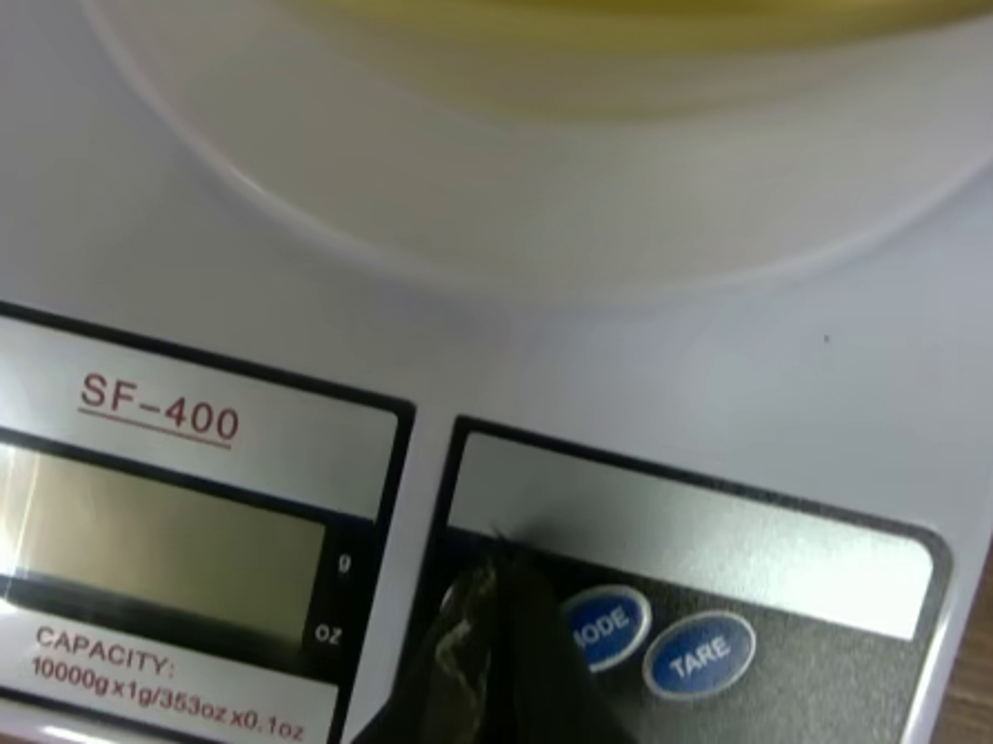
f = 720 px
line length the display located at (138, 543) to the blue TARE button located at (698, 660):
3 inches
the display camera depth:
4 inches
the blue MODE button located at (598, 625) depth value:
4 inches
